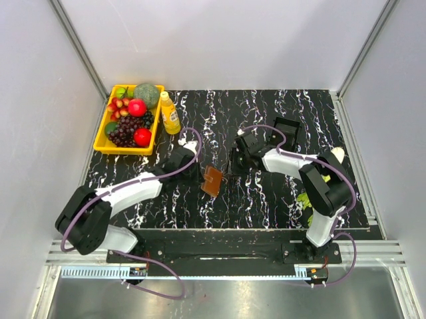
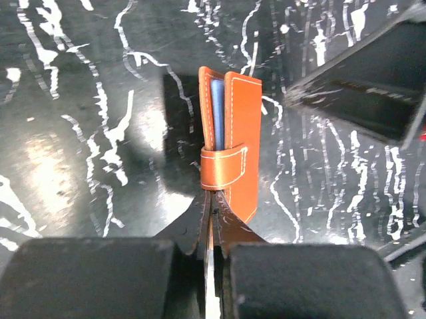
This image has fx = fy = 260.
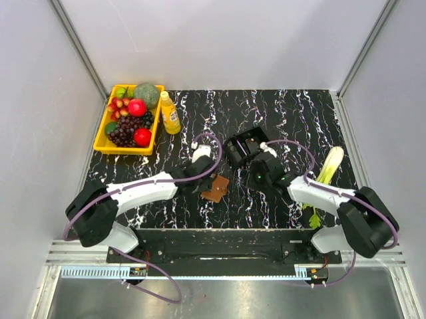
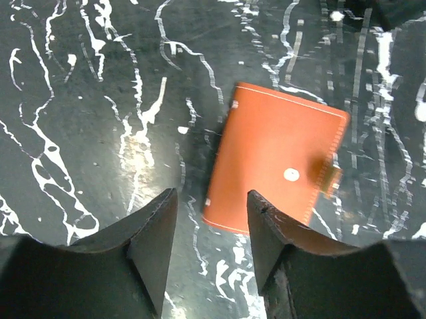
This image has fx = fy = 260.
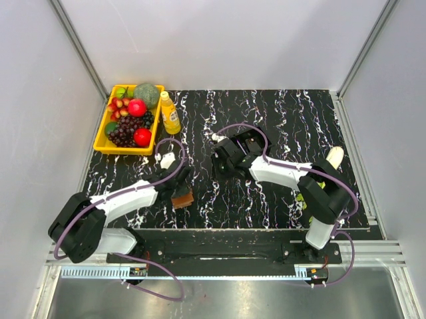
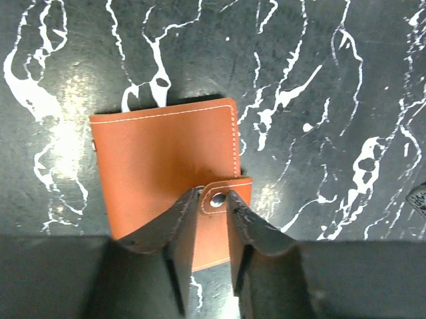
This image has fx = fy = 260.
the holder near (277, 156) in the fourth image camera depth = 0.18 m.
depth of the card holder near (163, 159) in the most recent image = 0.14 m.
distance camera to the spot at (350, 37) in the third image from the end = 0.19 m.
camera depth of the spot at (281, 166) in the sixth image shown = 0.18 m.
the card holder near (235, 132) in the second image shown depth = 0.15 m.
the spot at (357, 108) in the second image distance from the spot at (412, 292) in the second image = 0.34 m.
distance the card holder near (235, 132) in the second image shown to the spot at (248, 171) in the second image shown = 0.03 m.
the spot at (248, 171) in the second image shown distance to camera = 0.17 m.
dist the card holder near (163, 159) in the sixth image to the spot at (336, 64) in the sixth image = 0.12 m.
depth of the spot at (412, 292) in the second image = 0.35 m.
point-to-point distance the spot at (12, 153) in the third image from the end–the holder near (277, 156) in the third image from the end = 0.19 m.
